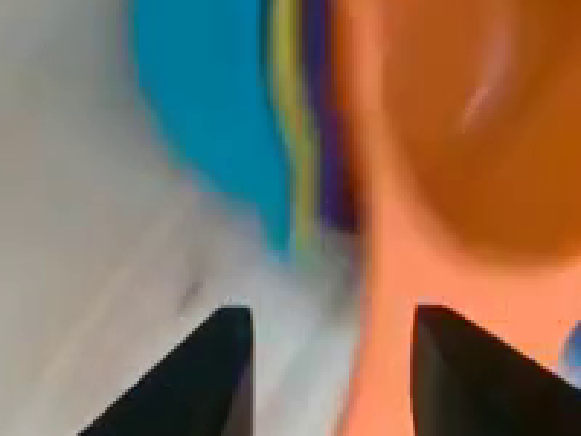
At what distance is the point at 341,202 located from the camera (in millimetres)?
128

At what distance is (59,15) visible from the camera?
0.507 feet

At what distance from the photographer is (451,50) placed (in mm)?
155

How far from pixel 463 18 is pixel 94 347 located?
0.087m

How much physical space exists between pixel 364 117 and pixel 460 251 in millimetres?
26

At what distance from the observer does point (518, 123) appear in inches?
6.18

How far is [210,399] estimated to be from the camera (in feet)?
0.263

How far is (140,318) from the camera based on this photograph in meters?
0.175

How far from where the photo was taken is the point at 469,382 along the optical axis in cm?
8.6

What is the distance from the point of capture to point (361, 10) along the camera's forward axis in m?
0.109

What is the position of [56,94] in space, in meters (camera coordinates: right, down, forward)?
(-0.040, -0.021, 0.157)

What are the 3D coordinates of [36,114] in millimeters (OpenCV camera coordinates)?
(-43, -17, 156)

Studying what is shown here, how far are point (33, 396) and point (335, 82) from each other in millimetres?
85

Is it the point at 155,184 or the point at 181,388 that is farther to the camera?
the point at 155,184

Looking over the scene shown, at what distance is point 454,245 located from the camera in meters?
0.130

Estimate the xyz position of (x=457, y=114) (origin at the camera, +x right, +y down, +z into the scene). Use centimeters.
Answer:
(2.7, -1.7, 15.7)

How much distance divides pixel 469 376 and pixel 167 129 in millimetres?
90

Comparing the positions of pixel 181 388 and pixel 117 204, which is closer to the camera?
pixel 181 388

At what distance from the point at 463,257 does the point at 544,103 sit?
0.041m

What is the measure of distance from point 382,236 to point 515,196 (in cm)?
3.7
